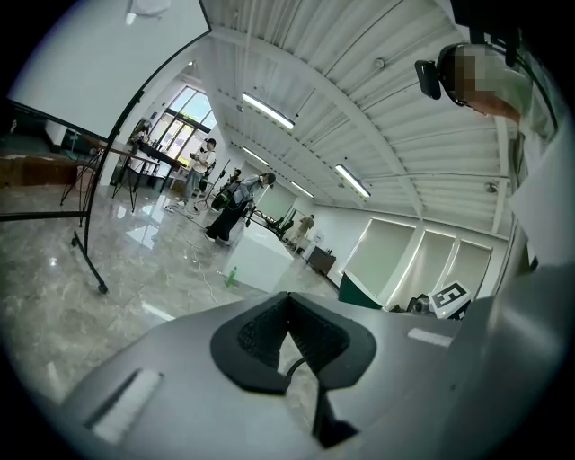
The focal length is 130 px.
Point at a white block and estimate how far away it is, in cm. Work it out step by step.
Location: (256, 260)
Opposite edges: (235, 245), (284, 273)
Size in the image = √((284 − 235)² + (273 − 245)²) = 56 px
Real size ≈ 69.6 cm
Depth = focal length × real size ÷ size in the image = 130 × 69.6 ÷ 56 = 161.6 cm
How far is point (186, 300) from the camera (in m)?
0.84
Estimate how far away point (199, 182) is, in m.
2.89
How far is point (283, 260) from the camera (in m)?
1.67
